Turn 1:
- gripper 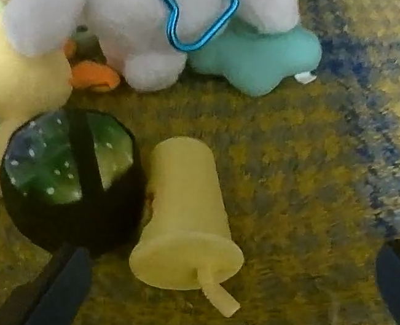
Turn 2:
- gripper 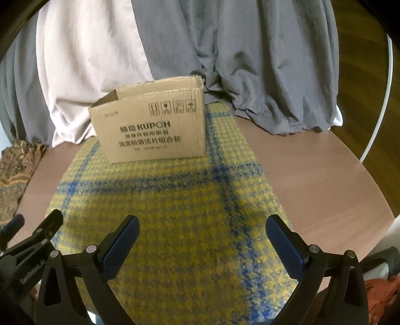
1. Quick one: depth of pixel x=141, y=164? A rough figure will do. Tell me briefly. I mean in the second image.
Looks like 0.33m.
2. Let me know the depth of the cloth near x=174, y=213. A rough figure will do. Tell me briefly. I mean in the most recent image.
Maybe 0.24m.
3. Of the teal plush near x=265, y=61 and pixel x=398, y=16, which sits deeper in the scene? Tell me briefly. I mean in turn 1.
Pixel x=398, y=16, by depth.
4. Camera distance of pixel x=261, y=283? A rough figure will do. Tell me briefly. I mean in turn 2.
Roughly 0.15m from the viewpoint.
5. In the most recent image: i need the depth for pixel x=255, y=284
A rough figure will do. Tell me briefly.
Roughly 0.15m.
